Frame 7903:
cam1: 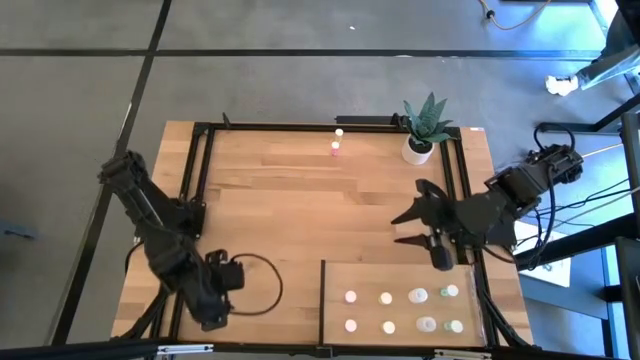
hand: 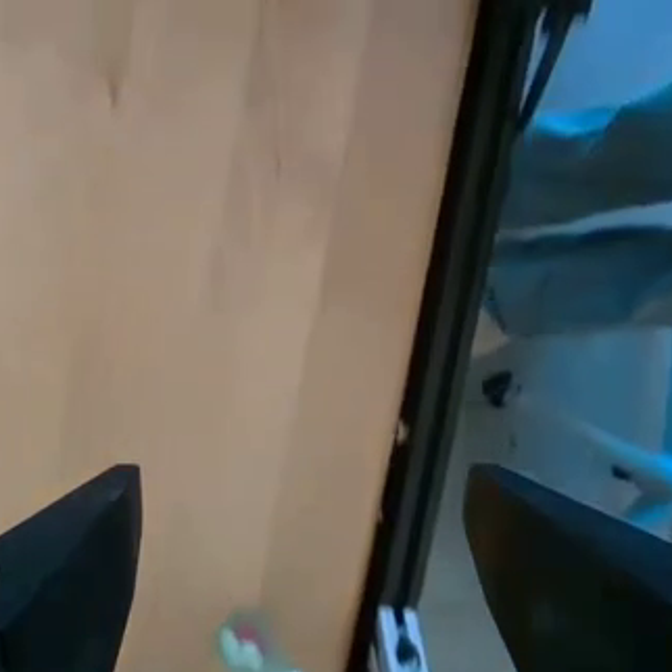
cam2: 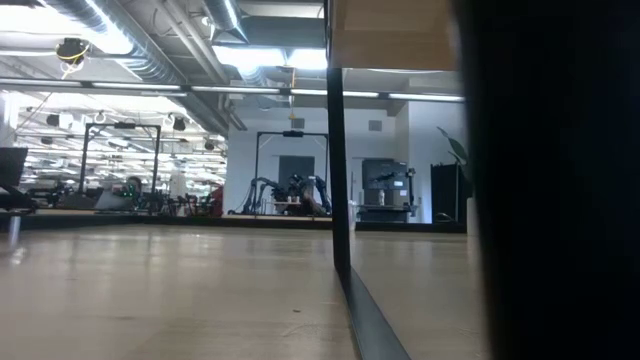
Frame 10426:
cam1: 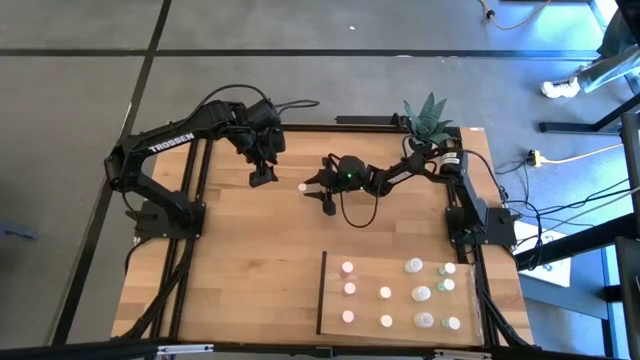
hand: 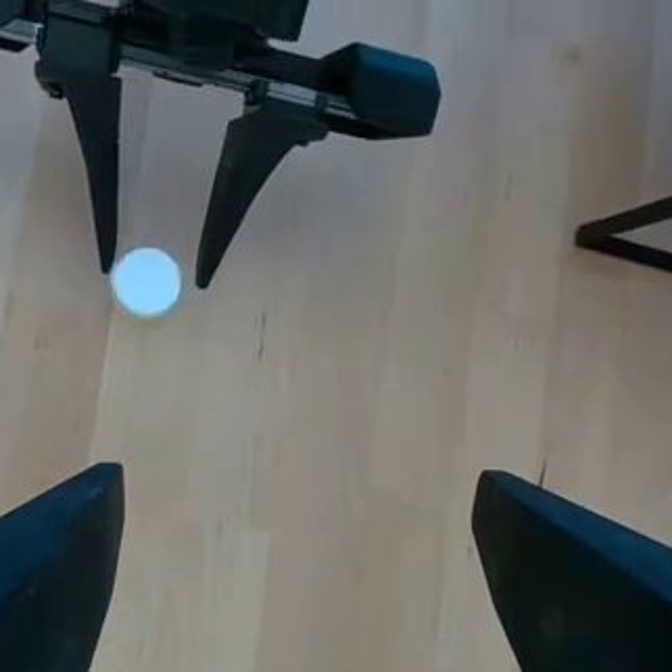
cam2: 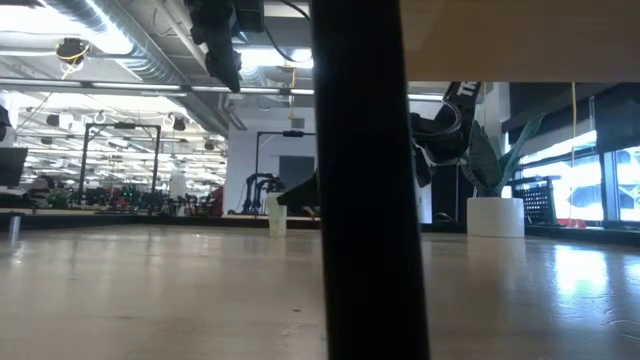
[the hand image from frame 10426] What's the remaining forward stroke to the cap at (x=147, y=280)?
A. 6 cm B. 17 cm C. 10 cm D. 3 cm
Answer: B. 17 cm
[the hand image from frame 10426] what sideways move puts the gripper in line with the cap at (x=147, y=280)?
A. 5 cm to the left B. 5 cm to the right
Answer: A. 5 cm to the left
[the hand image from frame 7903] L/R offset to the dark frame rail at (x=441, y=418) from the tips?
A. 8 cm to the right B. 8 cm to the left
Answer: A. 8 cm to the right
